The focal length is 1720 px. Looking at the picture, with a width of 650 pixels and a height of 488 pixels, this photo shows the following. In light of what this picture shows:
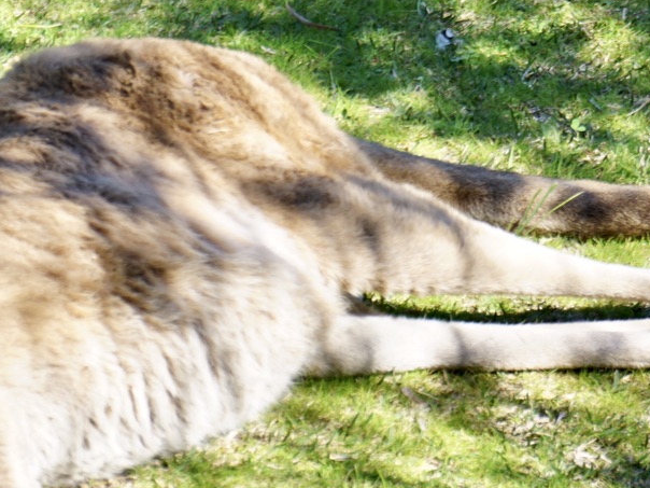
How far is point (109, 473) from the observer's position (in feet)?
13.5

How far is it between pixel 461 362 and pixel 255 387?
57 cm

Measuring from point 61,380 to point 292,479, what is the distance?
626 millimetres

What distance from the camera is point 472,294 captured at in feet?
16.0

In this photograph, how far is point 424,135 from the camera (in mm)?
5658

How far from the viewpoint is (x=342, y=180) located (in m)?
4.80

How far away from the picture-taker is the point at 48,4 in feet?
20.3

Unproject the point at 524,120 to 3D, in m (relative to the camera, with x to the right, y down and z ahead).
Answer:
(0.66, -0.41, 5.75)

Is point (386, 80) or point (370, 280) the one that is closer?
point (370, 280)

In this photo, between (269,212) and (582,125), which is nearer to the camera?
(269,212)

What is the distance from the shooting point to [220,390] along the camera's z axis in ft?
14.1

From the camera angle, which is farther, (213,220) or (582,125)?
(582,125)

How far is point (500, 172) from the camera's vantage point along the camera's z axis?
503 centimetres

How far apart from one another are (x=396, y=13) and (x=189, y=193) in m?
1.94

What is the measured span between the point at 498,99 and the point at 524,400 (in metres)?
1.61

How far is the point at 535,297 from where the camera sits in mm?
4987

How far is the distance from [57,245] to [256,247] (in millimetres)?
554

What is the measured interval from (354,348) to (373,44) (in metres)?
1.86

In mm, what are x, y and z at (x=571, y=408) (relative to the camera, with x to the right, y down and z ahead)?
(638, 427, 4469)

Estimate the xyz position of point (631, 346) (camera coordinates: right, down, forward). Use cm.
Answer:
(80, 27, 455)

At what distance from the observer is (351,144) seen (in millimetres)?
5057
